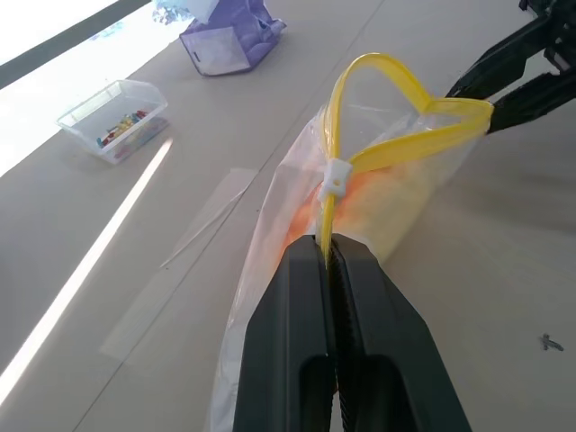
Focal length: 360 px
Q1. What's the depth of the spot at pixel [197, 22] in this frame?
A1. 45.1 cm.

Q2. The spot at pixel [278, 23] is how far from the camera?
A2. 50.4 cm.

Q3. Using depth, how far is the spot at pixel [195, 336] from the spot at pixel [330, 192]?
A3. 16.3 cm.

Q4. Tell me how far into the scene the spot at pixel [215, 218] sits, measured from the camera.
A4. 28.9 cm.

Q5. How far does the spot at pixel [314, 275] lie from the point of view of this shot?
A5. 7.3 cm.

